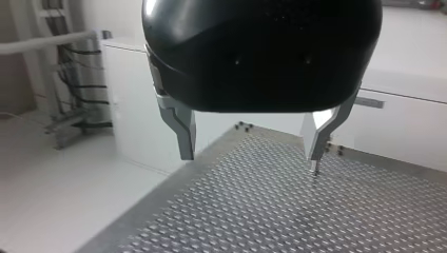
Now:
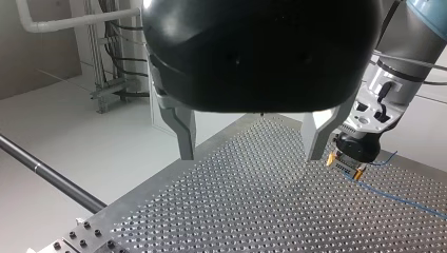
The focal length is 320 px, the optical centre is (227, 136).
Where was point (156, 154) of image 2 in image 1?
[125, 189]
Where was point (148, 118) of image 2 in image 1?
[114, 150]
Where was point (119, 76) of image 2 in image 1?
[78, 106]
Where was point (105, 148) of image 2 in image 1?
[64, 188]
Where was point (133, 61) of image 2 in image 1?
[92, 88]
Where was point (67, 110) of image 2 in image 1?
[19, 148]
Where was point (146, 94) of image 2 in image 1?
[109, 124]
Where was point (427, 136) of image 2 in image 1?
[430, 140]
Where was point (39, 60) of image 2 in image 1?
out of view
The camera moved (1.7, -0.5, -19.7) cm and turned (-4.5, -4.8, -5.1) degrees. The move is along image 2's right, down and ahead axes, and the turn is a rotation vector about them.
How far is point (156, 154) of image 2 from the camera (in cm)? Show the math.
In image 1: (125, 189)
Lens distortion: small
Corrected for the turn = (125, 189) rotated by (4.5, 4.8, 5.1) degrees = (152, 155)
Disparity in x = 152 − 156 = -4 px, too small to triangulate
Depth by eye ≈ 200.1 cm
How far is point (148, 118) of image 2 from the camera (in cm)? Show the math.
In image 1: (114, 150)
Lens distortion: small
Corrected for the turn = (114, 150) rotated by (4.5, 4.8, 5.1) degrees = (144, 116)
Disparity in x = 144 − 148 = -4 px, too small to triangulate
Depth by eye ≈ 238.0 cm
